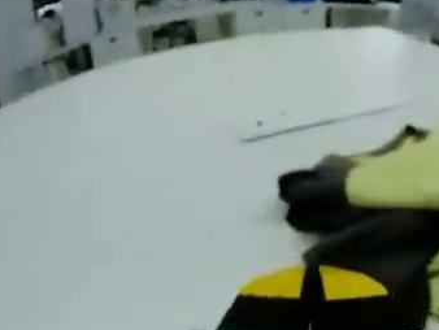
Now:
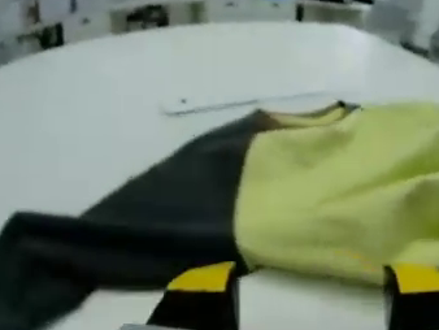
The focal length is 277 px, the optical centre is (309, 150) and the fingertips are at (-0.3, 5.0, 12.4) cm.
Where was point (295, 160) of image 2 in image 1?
[393, 191]
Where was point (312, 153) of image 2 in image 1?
[407, 179]
